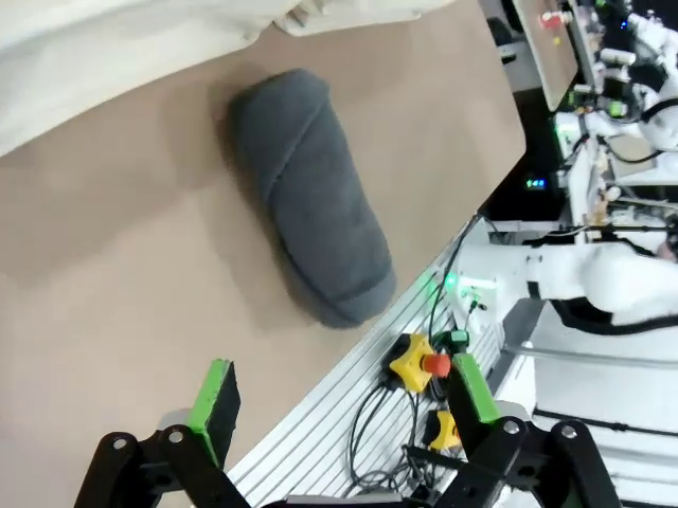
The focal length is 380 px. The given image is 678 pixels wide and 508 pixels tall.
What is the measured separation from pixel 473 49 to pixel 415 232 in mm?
409

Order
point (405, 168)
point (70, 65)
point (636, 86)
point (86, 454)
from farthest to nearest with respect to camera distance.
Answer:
point (636, 86) → point (405, 168) → point (86, 454) → point (70, 65)

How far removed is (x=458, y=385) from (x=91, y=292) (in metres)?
0.239

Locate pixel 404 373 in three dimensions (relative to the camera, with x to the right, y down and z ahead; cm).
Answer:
(11.3, 19.3, 63.3)

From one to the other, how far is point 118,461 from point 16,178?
219 mm

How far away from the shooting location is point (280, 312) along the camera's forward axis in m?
0.340

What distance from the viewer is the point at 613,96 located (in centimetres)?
57.9

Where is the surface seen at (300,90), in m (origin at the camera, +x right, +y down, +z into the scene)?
(-0.028, -0.126, 0.265)

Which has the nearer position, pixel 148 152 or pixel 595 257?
pixel 148 152

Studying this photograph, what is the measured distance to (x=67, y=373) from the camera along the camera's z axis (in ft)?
0.703

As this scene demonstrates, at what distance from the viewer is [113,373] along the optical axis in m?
0.239

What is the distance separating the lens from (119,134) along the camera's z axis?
0.239 m

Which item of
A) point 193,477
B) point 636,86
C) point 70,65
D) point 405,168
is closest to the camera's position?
point 193,477

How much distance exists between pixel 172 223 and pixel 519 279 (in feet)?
2.209

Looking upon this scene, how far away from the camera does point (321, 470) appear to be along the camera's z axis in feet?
1.876

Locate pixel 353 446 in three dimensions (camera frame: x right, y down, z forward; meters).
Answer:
(0.027, 0.323, 0.614)

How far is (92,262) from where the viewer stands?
9.07 inches

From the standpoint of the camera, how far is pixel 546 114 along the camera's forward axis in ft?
4.540

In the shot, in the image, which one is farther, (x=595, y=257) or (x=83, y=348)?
(x=595, y=257)

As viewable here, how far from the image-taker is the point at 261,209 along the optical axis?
12.80 inches

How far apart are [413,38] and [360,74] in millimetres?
151

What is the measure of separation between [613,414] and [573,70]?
6.352ft

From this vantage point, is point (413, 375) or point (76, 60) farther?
point (413, 375)
